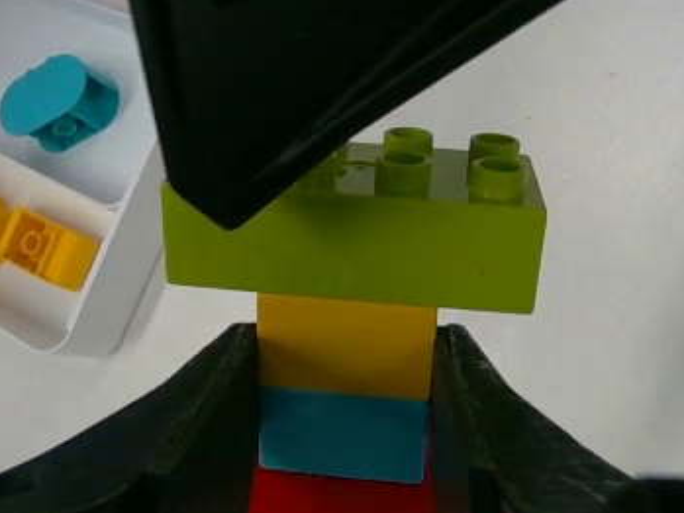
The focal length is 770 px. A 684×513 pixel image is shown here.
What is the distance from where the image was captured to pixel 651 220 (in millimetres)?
336

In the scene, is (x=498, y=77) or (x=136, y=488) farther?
(x=498, y=77)

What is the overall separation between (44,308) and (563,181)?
0.989 feet

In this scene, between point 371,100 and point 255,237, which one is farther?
point 255,237

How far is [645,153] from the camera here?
34.2 cm

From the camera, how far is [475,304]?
12.7cm

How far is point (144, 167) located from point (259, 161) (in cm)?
31.2

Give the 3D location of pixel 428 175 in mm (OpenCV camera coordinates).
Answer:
(14, -13, 126)

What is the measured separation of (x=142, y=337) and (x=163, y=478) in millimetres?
361

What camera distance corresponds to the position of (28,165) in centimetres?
47.8

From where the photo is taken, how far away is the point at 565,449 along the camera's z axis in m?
0.086

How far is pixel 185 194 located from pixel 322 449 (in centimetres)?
6.0

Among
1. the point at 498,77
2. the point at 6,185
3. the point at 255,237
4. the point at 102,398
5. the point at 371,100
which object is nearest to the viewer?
the point at 371,100

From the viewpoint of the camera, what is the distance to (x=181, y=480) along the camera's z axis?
8.6cm

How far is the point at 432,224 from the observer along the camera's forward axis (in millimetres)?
122

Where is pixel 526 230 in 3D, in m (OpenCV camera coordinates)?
(0.029, -0.004, 0.121)

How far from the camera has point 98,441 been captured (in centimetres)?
9.1

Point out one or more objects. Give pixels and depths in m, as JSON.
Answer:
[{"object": "wide lime green brick", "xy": [355, 235], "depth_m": 0.124}]
